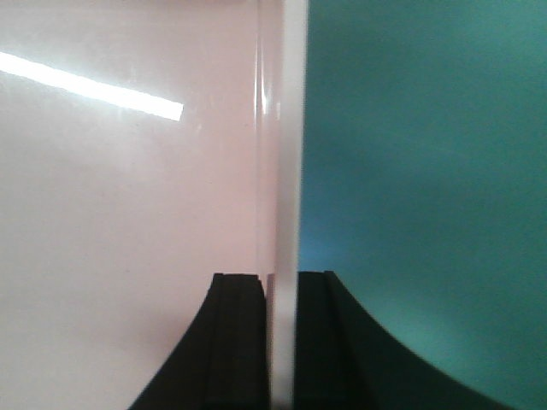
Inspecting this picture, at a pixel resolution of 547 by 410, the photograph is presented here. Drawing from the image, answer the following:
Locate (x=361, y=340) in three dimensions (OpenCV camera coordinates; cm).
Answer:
(1.7, 2.8, 8.0)

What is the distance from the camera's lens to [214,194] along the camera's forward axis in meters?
0.186

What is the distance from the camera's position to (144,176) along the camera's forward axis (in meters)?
0.181

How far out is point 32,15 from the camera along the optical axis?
0.167 m

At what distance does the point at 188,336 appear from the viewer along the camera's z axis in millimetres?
84

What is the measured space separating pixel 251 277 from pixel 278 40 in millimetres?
104

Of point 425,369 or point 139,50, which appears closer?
point 425,369

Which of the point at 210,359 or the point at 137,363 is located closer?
the point at 210,359

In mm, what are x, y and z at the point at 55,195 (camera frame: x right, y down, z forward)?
(-92, 2, 182)

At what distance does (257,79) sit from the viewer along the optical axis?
178 millimetres

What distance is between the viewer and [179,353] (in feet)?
0.257

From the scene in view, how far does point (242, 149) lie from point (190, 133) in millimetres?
23

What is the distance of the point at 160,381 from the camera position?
0.071m

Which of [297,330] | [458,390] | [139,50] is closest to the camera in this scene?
[458,390]

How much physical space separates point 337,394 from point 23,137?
165mm

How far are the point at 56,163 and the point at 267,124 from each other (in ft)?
0.296

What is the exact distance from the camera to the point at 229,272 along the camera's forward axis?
190 millimetres

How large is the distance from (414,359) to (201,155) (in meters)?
0.129

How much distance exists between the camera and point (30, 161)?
179mm

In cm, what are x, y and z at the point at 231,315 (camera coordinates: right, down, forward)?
(-0.8, 2.7, 9.0)

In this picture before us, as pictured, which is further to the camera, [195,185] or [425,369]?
[195,185]

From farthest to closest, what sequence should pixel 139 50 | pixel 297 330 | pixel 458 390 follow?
1. pixel 139 50
2. pixel 297 330
3. pixel 458 390

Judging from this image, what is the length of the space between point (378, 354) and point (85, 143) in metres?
0.150
